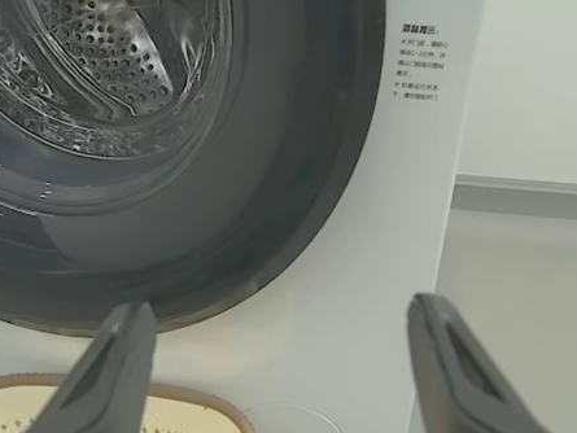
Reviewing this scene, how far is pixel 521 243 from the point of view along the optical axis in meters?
1.062

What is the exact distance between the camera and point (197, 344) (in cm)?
53.9

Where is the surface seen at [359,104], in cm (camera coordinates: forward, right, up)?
(37.0, 4.0, 6.4)

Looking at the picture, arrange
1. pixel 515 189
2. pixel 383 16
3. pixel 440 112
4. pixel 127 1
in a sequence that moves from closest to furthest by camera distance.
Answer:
pixel 383 16
pixel 440 112
pixel 127 1
pixel 515 189

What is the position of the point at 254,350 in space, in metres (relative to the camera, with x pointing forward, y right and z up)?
(0.532, -0.028, -0.111)

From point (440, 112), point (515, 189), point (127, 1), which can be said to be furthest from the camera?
point (515, 189)

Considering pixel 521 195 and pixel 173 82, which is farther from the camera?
pixel 521 195

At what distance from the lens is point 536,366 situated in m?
0.804

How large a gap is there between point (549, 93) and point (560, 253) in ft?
0.835

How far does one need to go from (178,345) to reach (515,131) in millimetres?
745

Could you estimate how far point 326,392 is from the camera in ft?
1.780

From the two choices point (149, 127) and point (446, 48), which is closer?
point (446, 48)

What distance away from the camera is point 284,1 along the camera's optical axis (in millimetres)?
369

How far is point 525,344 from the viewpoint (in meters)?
0.840

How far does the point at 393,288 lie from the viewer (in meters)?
0.478

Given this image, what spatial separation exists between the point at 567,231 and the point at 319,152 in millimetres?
840

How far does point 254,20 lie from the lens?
38.5 centimetres

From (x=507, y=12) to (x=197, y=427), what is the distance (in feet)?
2.503

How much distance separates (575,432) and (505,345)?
0.149 meters

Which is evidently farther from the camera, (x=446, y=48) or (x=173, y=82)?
(x=173, y=82)

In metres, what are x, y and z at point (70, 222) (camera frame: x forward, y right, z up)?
(0.476, -0.161, -0.004)

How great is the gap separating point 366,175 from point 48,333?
320 millimetres

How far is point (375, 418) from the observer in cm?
54.9
